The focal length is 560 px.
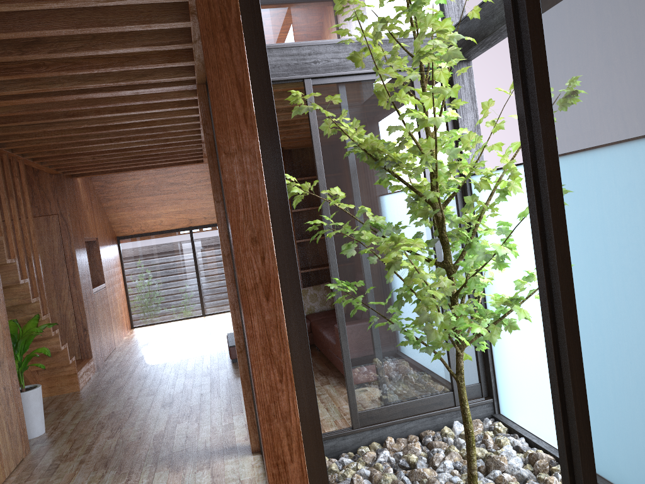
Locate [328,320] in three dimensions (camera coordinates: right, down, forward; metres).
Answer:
(-0.03, 0.79, 5.87)

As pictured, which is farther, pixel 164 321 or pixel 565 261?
pixel 164 321

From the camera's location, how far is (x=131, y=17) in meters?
2.32

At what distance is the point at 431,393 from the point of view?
12.3 feet

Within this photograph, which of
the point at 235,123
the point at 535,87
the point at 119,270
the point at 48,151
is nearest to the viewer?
the point at 235,123

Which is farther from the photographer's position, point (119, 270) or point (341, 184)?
point (119, 270)

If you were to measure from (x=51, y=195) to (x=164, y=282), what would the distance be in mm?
3423

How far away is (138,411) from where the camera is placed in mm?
4700

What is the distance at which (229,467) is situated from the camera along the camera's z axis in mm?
3330

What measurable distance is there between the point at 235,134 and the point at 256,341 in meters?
0.51

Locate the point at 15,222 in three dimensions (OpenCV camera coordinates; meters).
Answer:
(-2.65, -0.19, 4.68)

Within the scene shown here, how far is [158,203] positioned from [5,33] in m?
6.69

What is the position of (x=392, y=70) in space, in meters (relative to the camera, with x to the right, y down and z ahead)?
(0.26, -0.75, 2.39)

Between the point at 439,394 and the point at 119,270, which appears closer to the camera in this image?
the point at 439,394

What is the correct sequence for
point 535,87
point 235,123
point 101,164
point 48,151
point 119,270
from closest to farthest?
point 235,123 < point 535,87 < point 48,151 < point 101,164 < point 119,270

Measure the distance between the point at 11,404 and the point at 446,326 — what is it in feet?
10.5

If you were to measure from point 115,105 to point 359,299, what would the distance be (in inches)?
82.3

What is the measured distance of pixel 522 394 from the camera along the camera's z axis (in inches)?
137

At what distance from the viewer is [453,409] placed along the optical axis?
12.3 feet

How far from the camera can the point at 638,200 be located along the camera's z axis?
1.66 metres

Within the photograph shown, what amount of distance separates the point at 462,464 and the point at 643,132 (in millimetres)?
2261

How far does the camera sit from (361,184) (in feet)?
11.9

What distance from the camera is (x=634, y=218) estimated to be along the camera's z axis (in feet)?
5.43
